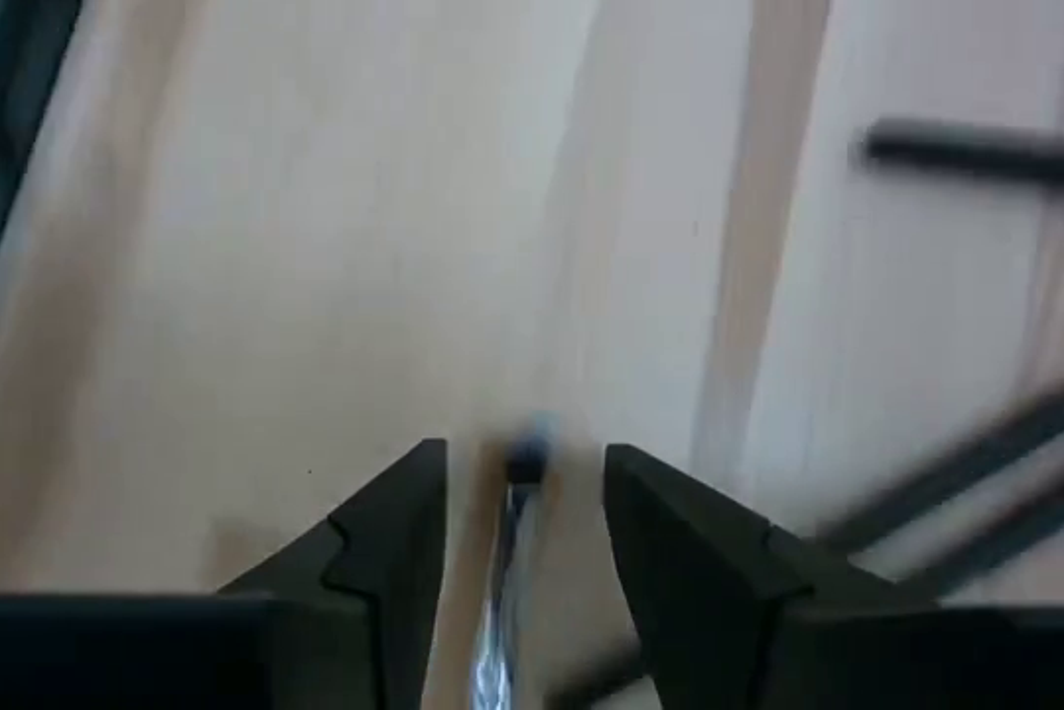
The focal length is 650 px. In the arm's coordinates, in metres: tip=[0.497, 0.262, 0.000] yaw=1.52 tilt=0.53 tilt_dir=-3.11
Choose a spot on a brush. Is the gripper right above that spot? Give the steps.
Brush: at (507, 580)
Spot straight below the gripper: (528, 467)
Offset right in the picture ≈ -0.004 m
Offset up in the picture ≈ -0.020 m
Picture right, in the arm's axes = (cos(yaw), sin(yaw)) = (cos(1.52), sin(1.52)) = (0.051, 0.999)
Picture up, in the arm's axes = (-sin(yaw), cos(yaw)) = (-0.999, 0.051)
Move = offset right × picture right + offset up × picture up = -0.004 × (0.051, 0.999) + (-0.020) × (-0.999, 0.051) = (0.020, -0.005) m
New position = tip + move = (0.497, 0.262) + (0.020, -0.005) = (0.517, 0.257) m
Distance to move = √(0.020² + (-0.005)²) = 0.021 m
Lined up (within 0.02 m)? 0.021 ≥ 0.02, so no
